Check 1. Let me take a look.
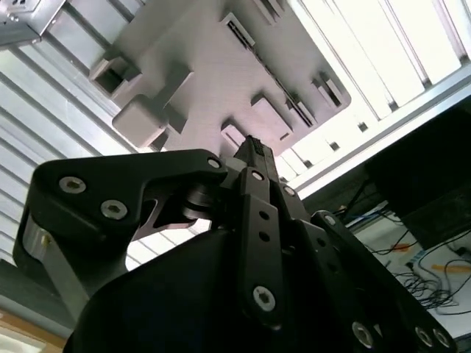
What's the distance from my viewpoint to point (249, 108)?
335 mm
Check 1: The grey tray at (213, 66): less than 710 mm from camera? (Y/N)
Y
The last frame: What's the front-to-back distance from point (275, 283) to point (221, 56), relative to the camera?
237 mm
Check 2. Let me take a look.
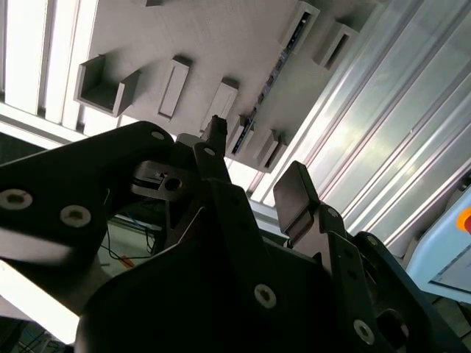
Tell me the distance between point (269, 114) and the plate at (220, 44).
79 mm
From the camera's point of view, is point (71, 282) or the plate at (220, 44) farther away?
the plate at (220, 44)
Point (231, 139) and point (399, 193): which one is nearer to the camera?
point (231, 139)
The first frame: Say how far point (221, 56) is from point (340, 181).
1149 mm
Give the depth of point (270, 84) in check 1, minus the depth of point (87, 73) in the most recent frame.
81 mm
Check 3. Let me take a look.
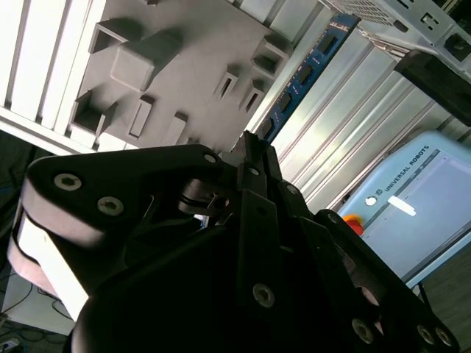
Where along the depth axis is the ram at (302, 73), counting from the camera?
152 mm
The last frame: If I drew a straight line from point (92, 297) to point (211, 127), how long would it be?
346 mm
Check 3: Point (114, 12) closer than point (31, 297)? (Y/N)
Y
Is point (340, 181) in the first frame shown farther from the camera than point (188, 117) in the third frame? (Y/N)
Y
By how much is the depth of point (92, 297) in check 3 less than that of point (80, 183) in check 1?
20 mm
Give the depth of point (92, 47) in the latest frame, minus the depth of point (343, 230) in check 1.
184 mm
